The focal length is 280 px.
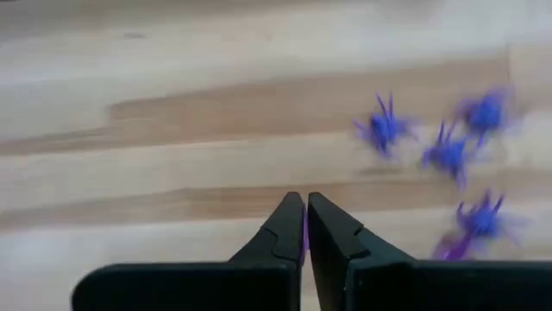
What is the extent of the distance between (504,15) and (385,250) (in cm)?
16.2

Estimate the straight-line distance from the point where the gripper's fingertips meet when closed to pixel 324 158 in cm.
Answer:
5.0

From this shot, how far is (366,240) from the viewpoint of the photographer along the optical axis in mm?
67

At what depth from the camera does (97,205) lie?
0.165m

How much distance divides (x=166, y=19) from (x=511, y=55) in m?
0.195

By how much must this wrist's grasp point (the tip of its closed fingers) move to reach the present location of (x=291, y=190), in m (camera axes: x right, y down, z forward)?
(-0.005, 0.001, 0.046)

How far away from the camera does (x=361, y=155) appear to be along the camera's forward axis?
153mm

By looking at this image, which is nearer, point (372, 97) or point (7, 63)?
point (372, 97)

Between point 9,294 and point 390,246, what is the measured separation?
0.221 m

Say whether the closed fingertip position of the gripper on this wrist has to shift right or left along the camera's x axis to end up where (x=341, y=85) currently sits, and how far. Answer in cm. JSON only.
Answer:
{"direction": "right", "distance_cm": 2.3}

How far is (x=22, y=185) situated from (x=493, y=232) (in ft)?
0.888

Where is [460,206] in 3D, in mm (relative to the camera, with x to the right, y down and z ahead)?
(95, 27, 147)

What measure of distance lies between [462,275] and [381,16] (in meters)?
0.156

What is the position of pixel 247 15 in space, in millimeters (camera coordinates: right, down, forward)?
(-20, -81, 162)

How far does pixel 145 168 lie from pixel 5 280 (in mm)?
108

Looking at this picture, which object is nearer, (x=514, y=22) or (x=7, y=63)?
(x=514, y=22)

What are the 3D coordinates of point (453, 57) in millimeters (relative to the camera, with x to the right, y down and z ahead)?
(93, -53, 151)

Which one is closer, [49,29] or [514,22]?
[514,22]

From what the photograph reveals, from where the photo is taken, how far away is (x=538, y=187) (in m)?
0.144

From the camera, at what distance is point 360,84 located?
155 mm

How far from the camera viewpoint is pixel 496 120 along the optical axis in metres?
0.147

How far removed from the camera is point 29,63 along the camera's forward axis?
0.173m

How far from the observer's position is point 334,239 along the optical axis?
2.67 inches

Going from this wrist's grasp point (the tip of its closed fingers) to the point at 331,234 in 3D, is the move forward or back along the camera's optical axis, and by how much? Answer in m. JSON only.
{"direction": "back", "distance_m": 0.039}

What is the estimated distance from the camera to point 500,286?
0.035m
